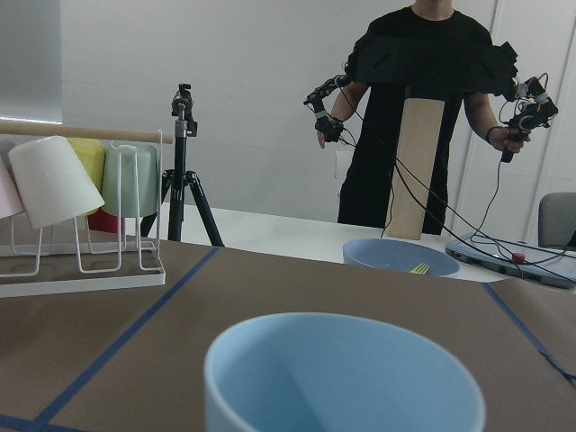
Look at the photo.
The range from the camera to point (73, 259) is 53.7 centimeters.
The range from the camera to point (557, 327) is 48.6 centimeters.
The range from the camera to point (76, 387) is 30.7 centimeters.
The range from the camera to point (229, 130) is 245.9 centimeters.
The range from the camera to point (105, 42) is 240.2 centimeters.
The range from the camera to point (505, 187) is 239.9 centimeters.
